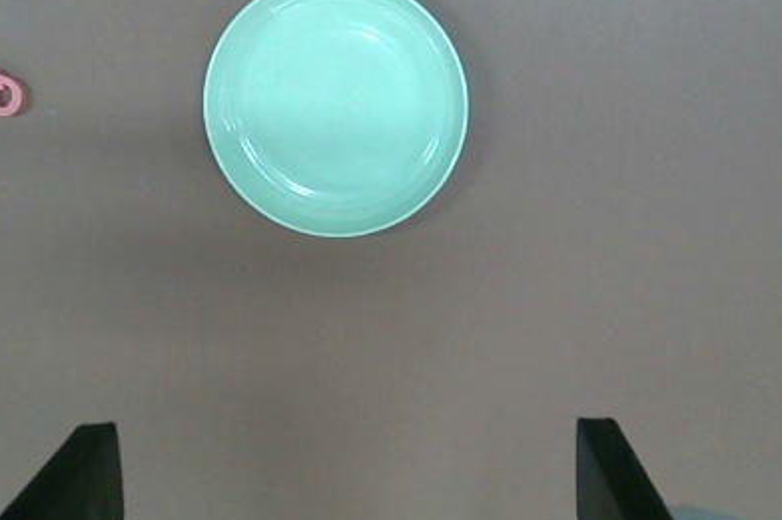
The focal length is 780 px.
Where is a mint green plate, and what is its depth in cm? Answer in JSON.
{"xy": [336, 84], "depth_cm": 59.5}
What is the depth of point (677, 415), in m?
0.628
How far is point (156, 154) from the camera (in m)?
0.614
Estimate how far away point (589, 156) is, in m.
0.597
